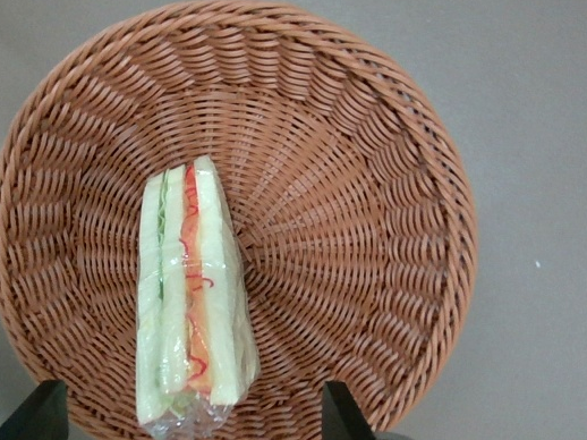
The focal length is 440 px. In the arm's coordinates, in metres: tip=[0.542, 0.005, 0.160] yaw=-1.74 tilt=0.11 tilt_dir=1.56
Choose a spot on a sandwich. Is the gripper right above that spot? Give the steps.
Sandwich: pixel (188, 298)
Spot straight below the gripper: (215, 338)
Offset right in the image ≈ -0.016 m
Offset up in the image ≈ 0.016 m
Image right, in the arm's axes = (cos(yaw), sin(yaw)) = (cos(-1.74), sin(-1.74)) = (-0.168, -0.986)
Image up, in the arm's axes = (-sin(yaw), cos(yaw)) = (0.986, -0.168)
Move = offset right × image right + offset up × image up = -0.016 × (-0.168, -0.986) + 0.016 × (0.986, -0.168) = (0.018, 0.013) m
Goal = tip + move = (0.542, 0.005) + (0.018, 0.013) = (0.560, 0.018) m
Length of the move = √(0.018² + 0.013²) = 0.022 m
Lined up (within 0.02 m)? 0.022 ≥ 0.02, so no
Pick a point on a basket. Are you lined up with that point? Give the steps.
Basket: pixel (363, 196)
Spot straight below the gripper: (215, 338)
Offset right in the image ≈ 0.084 m
Offset up in the image ≈ 0.061 m
Image right, in the arm's axes = (cos(yaw), sin(yaw)) = (cos(-1.74), sin(-1.74)) = (-0.168, -0.986)
Image up, in the arm's axes = (-sin(yaw), cos(yaw)) = (0.986, -0.168)
Move = offset right × image right + offset up × image up = 0.084 × (-0.168, -0.986) + 0.061 × (0.986, -0.168) = (0.046, -0.093) m
Goal = tip + move = (0.542, 0.005) + (0.046, -0.093) = (0.588, -0.088) m
Length of the move = √(0.046² + (-0.093)²) = 0.104 m
Lined up (within 0.02 m)? 0.104 ≥ 0.02, so no
